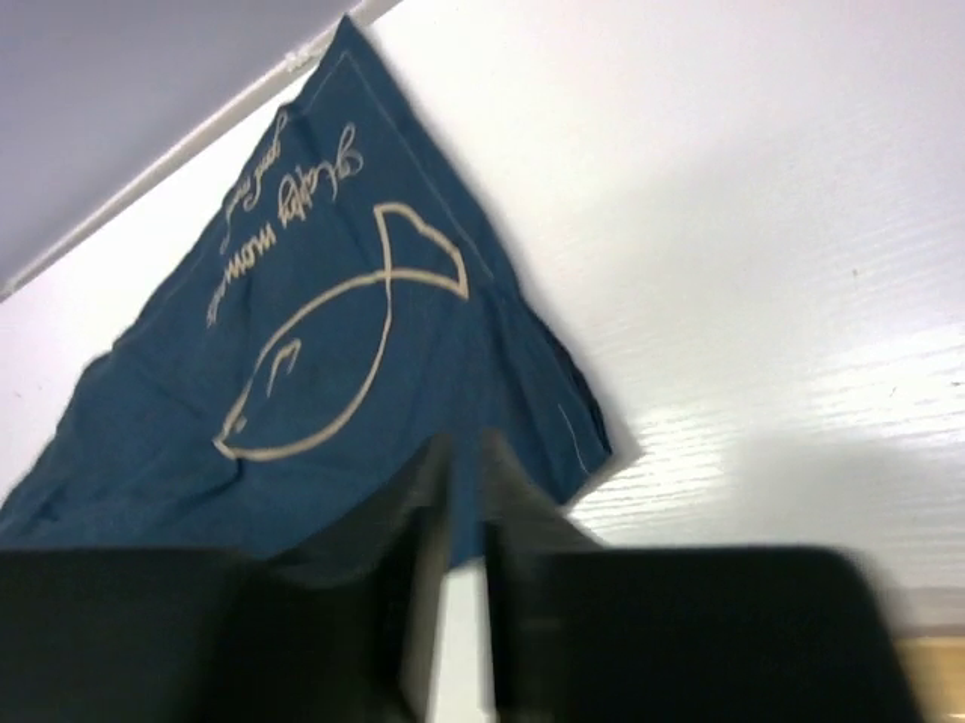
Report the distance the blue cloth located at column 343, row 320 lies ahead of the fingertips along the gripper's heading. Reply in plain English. 0.195 m ahead.
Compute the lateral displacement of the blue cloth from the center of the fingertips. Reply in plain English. Maybe 0.088 m left.
